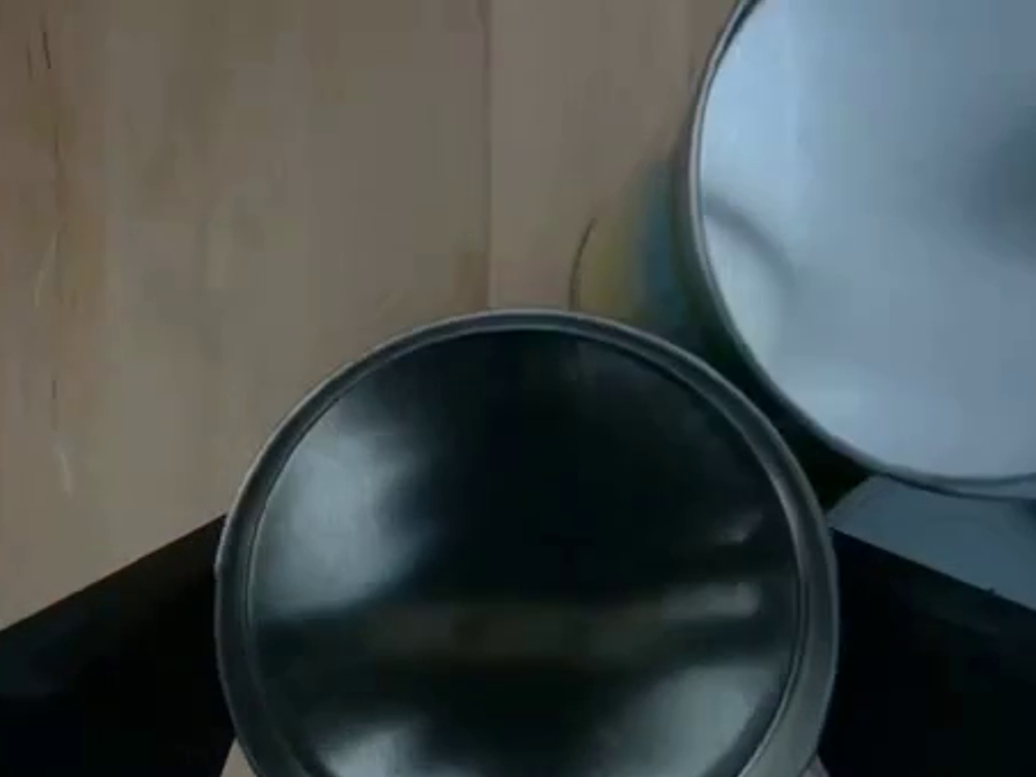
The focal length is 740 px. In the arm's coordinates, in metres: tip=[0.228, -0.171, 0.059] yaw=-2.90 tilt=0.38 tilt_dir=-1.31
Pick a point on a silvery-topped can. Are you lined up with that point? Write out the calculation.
Silvery-topped can: pixel (530, 567)
Spot straight below the gripper: (523, 545)
Offset right in the picture ≈ -0.001 m
Offset up in the picture ≈ 0.002 m
Picture right, in the arm's axes = (cos(yaw), sin(yaw)) = (cos(-2.90), sin(-2.90)) = (-0.971, -0.239)
Picture up, in the arm's axes = (-sin(yaw), cos(yaw)) = (0.239, -0.971)
Move = offset right × picture right + offset up × picture up = -0.001 × (-0.971, -0.239) + 0.002 × (0.239, -0.971) = (0.001, -0.002) m
Target = tip + move = (0.228, -0.171) + (0.001, -0.002) = (0.229, -0.173) m
Distance to move = √(0.001² + (-0.002)²) = 0.002 m
Lined up (within 0.02 m)? 0.002 < 0.02, so yes
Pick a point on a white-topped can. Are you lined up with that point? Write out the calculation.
White-topped can: pixel (954, 225)
Spot straight below the gripper: (523, 545)
Offset right in the picture ≈ 0.042 m
Offset up in the picture ≈ 0.038 m
Picture right, in the arm's axes = (cos(yaw), sin(yaw)) = (cos(-2.90), sin(-2.90)) = (-0.971, -0.239)
Picture up, in the arm's axes = (-sin(yaw), cos(yaw)) = (0.239, -0.971)
Move = offset right × picture right + offset up × picture up = 0.042 × (-0.971, -0.239) + 0.038 × (0.239, -0.971) = (-0.032, -0.047) m
Target = tip + move = (0.228, -0.171) + (-0.032, -0.047) = (0.196, -0.218) m
Distance to move = √((-0.032)² + (-0.047)²) = 0.057 m
Lined up (within 0.02 m)? 0.057 ≥ 0.02, so no
